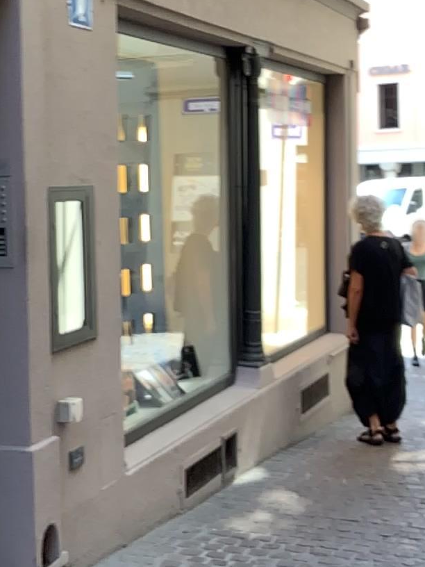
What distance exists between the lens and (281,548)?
4881 mm

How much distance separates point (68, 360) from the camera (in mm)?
4511

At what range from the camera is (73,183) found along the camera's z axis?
4540 mm

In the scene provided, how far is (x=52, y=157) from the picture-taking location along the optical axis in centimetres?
434

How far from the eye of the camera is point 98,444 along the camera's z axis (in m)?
4.72

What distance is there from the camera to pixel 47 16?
4261 millimetres

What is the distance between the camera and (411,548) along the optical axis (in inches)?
194
